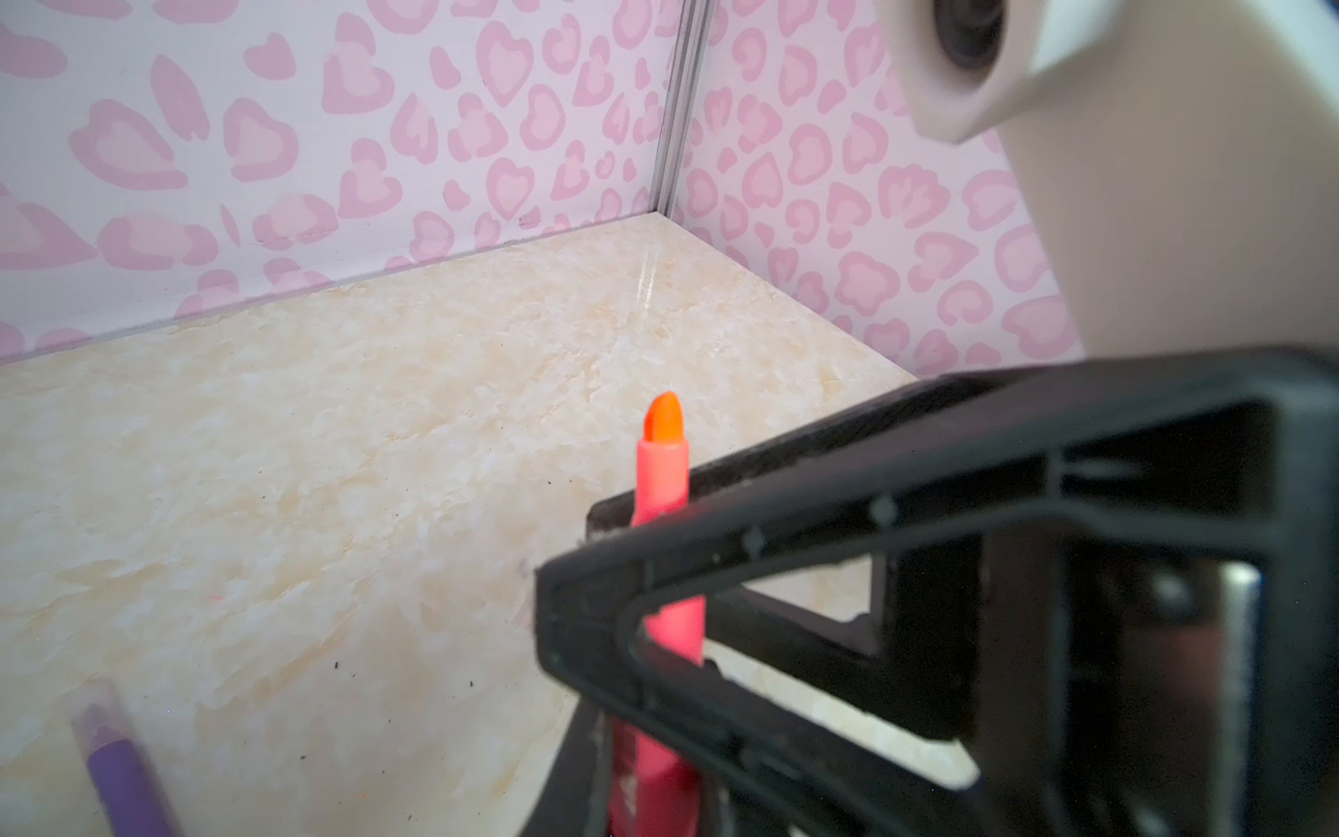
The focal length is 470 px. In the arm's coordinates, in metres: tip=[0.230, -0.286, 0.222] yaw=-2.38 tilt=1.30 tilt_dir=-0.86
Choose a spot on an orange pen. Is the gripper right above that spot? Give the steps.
Orange pen: pixel (653, 797)
Where the gripper would land: (647, 689)
Offset right in the image ≈ -0.002 m
Offset up in the image ≈ -0.020 m
Image right, in the arm's axes = (cos(yaw), sin(yaw)) = (cos(-2.38), sin(-2.38)) = (-0.724, -0.690)
Image up, in the arm's axes = (-sin(yaw), cos(yaw)) = (0.690, -0.724)
Move = offset right * image right + offset up * image up = -0.002 * (-0.724, -0.690) + (-0.020) * (0.690, -0.724) = (-0.012, 0.016) m
Goal = tip + move = (0.230, -0.286) + (-0.012, 0.016) = (0.218, -0.270) m
Distance to move = sqrt((-0.012)^2 + 0.016^2) = 0.02000 m
Lined up (within 0.02 m)? 0.02000 >= 0.02, so no
